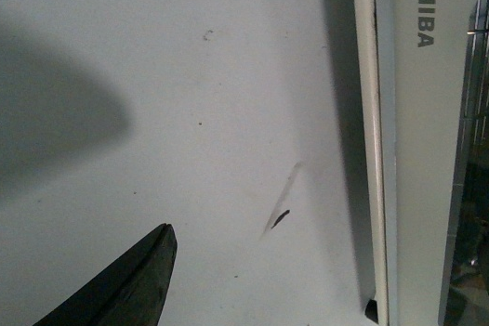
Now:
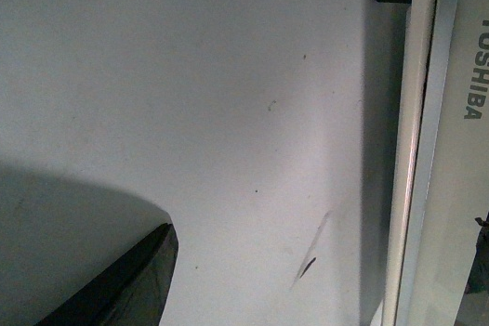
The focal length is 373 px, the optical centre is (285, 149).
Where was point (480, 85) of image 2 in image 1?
[427, 7]
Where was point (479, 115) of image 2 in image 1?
[431, 41]
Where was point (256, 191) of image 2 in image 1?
[200, 124]
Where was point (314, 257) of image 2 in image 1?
[287, 210]
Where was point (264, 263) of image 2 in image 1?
[221, 204]
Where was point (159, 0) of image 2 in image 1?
out of view
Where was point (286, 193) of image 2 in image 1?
[240, 133]
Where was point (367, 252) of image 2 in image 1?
[359, 217]
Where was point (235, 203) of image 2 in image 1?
[176, 133]
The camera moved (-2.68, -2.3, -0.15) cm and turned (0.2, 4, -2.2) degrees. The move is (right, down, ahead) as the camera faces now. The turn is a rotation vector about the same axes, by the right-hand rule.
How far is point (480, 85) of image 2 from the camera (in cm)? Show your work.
Match in image 1: (427, 7)
Lens distortion: small
Without the rotation = (427, 7) rotated by (-0.2, -4, 2.2) degrees = (403, 17)
Disparity in x = 403 − 480 = -77 px
Pixels from centre = 403 − 285 = 118 px
Depth = (focal length × move right − pixels from centre × move ahead) ÷ disparity = (373 × (-2.68) − 118 × (-0.15)) ÷ (-77) = (-999.64 − (-17.7)) ÷ (-77) = -981.94 ÷ (-77) = 12.8 cm
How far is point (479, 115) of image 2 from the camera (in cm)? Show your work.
Match in image 1: (431, 41)
Lens distortion: small
Without the rotation = (431, 41) rotated by (-0.2, -4, 2.2) degrees = (405, 50)
Disparity in x = 405 − 479 = -74 px
Pixels from centre = 405 − 285 = 120 px
Depth = (focal length × move right − pixels from centre × move ahead) ÷ disparity = (373 × (-2.68) − 120 × (-0.15)) ÷ (-74) = (-999.64 − (-18)) ÷ (-74) = -981.64 ÷ (-74) = 13.3 cm
